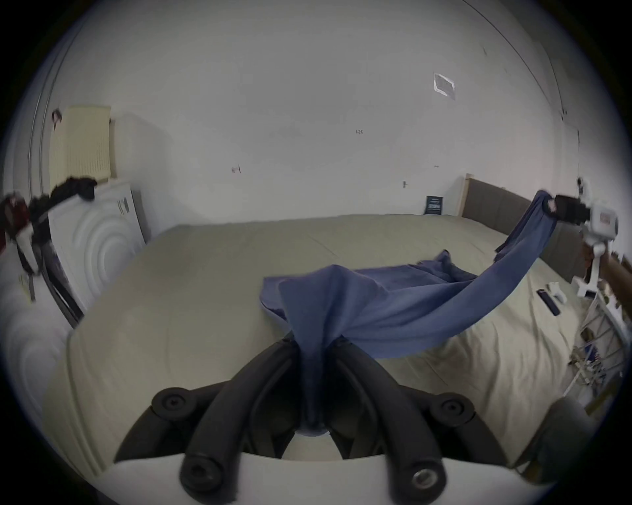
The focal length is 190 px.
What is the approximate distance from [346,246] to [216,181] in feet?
2.386

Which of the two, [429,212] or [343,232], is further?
[429,212]

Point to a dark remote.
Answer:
(548, 302)

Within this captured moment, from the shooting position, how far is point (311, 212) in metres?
1.011

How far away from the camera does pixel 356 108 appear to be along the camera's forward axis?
780mm

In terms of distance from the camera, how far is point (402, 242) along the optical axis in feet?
2.243

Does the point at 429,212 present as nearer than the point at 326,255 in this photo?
No

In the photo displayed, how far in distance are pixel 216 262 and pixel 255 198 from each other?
502mm

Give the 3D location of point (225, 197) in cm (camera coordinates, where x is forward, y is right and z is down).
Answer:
(87.2, -47.3, -29.0)

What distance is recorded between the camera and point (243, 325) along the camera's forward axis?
0.329 meters

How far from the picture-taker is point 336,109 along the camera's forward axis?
2.526ft

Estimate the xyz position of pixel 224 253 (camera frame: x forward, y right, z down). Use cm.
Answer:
(57.4, -30.5, 0.2)

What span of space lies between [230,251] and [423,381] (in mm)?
628

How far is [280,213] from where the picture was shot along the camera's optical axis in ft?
3.203

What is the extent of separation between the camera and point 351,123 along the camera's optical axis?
818 millimetres

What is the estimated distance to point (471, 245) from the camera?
680 millimetres

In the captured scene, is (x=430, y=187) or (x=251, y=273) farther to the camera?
(x=430, y=187)

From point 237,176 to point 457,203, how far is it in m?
1.566
